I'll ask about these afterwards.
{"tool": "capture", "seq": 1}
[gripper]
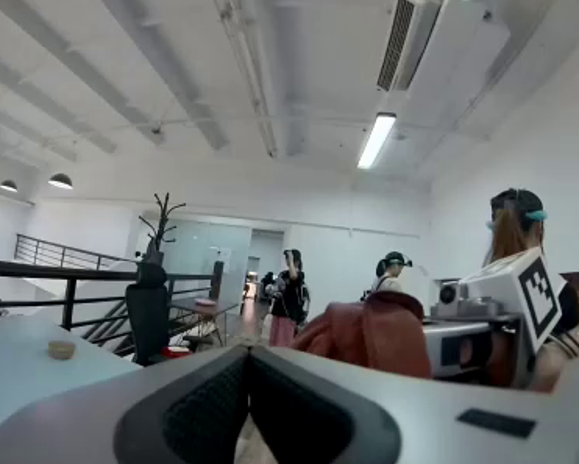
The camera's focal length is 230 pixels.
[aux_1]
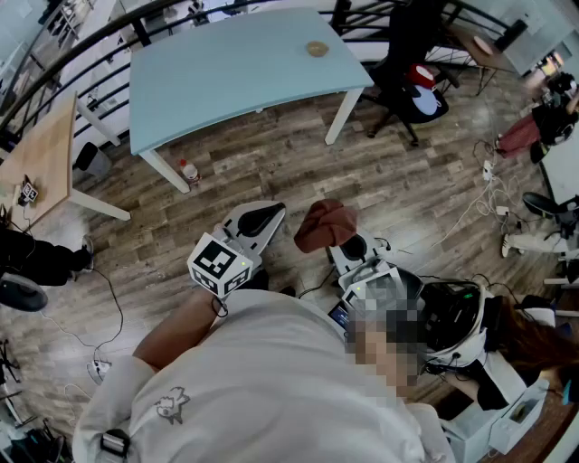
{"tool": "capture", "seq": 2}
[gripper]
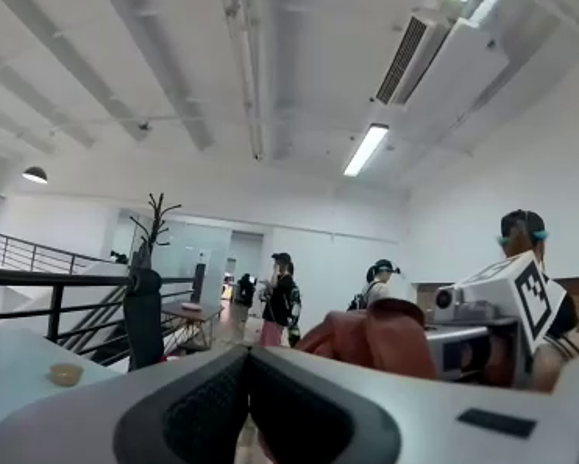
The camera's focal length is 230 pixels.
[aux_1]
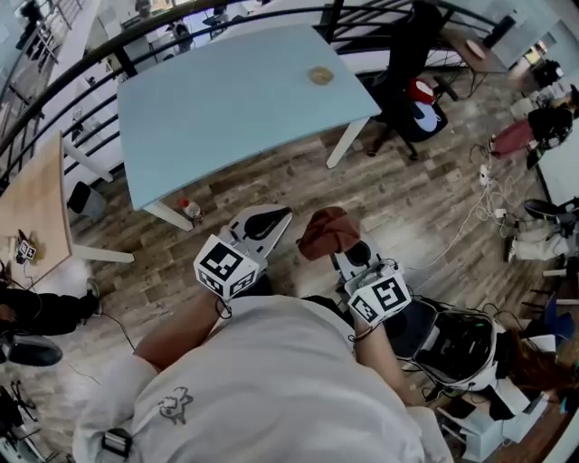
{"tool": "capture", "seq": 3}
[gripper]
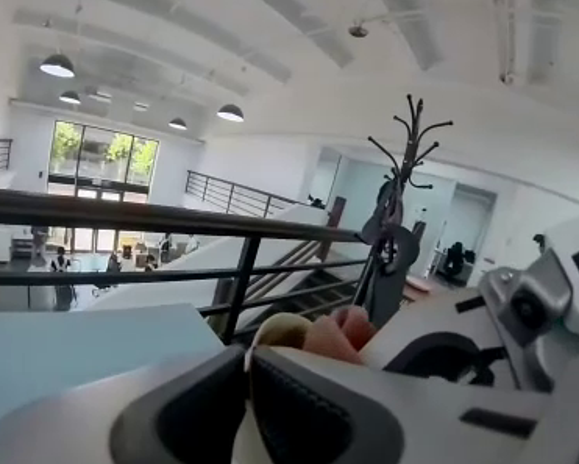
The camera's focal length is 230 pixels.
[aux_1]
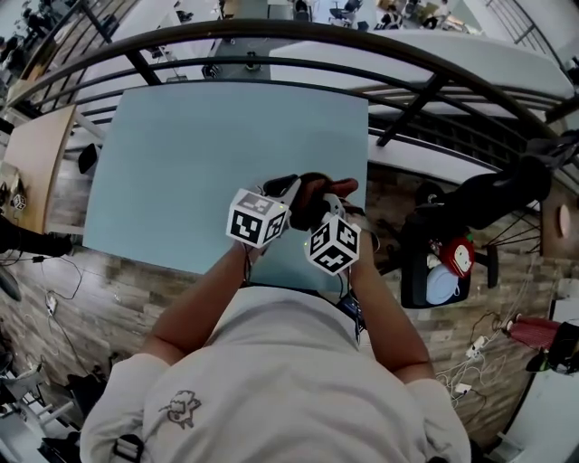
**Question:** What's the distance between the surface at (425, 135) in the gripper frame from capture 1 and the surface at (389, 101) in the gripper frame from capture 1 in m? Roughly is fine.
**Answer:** 0.9 m

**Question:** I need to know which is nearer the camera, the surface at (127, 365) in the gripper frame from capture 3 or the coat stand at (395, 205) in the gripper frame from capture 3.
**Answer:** the surface at (127, 365) in the gripper frame from capture 3

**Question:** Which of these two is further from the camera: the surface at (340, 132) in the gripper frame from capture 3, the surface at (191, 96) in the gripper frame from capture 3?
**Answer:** the surface at (191, 96) in the gripper frame from capture 3

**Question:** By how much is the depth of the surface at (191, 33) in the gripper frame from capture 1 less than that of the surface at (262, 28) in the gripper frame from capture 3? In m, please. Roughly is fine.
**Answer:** 1.2 m

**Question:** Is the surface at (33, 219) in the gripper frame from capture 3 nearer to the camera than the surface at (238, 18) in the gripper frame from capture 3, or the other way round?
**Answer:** the surface at (33, 219) in the gripper frame from capture 3

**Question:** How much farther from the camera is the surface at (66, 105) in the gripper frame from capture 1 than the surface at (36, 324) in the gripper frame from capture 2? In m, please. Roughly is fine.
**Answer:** 1.3 m

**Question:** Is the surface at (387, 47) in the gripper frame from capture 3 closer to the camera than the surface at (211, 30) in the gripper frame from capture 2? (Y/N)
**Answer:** N

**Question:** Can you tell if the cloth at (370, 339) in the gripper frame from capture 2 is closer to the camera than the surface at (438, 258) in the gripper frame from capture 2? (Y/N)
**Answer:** Y

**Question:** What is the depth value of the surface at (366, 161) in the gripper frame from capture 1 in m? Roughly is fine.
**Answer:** 3.2 m

